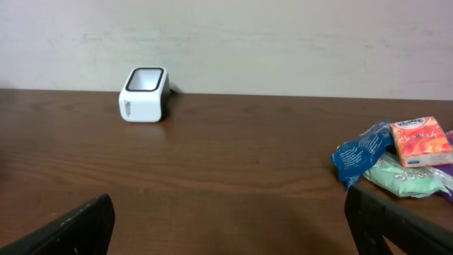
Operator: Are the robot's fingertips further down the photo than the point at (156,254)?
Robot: No
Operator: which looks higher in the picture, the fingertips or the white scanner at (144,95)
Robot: The white scanner at (144,95)
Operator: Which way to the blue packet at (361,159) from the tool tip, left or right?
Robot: right
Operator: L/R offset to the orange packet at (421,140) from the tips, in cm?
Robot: right: 27.7
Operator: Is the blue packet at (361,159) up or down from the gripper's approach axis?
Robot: down
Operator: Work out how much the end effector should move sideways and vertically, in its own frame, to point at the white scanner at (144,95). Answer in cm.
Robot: left: 16.3 / down: 6.2
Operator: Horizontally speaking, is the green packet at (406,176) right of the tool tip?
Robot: Yes
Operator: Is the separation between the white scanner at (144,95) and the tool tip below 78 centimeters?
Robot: Yes
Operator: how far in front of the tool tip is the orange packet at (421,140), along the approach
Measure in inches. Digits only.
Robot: 8.4
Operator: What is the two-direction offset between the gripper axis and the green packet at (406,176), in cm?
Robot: right: 24.1 / down: 11.5
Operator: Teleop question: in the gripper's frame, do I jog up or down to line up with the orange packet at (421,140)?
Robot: down
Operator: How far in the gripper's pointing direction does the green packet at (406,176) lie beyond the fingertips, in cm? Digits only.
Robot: 17.7
